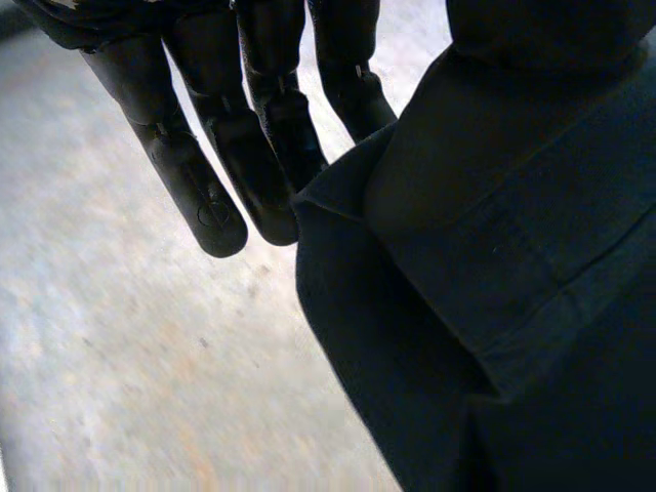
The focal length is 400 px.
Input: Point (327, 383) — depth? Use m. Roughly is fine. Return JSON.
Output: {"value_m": 0.50}
